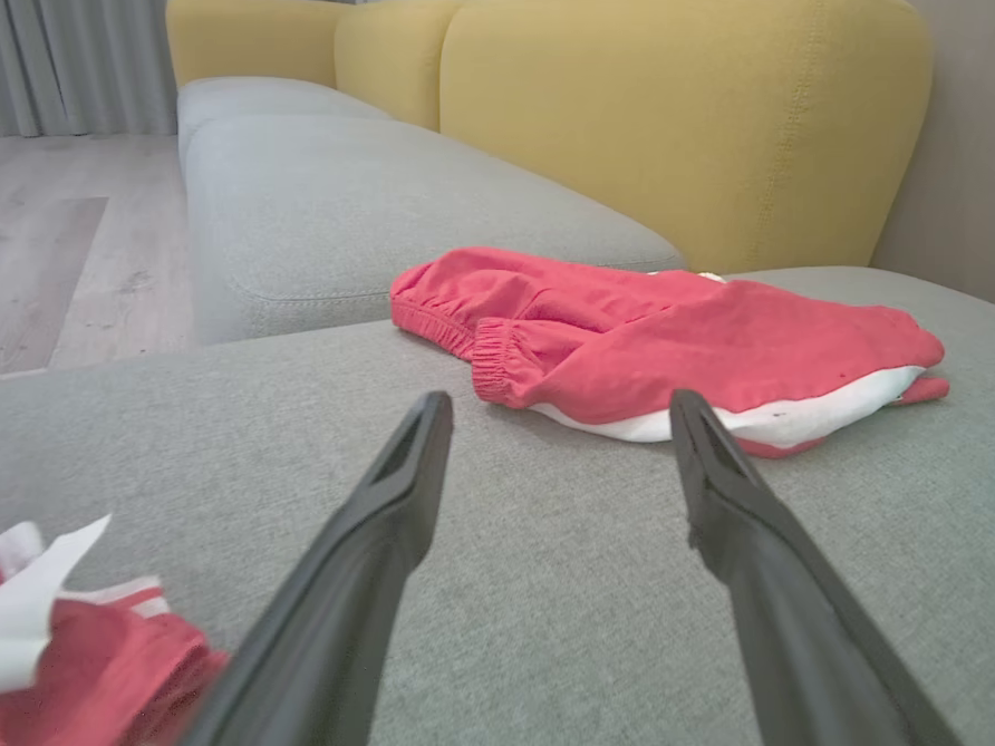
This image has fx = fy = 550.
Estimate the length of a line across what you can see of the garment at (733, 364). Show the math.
True size ~ 32.9 cm
Opposite edges: (398, 324), (947, 391)
Size in the image = sqrt((947 - 398)**2 + (391 - 324)**2) = 553 px
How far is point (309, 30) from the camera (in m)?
2.214
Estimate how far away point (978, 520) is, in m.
0.232
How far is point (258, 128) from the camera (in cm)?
103.9
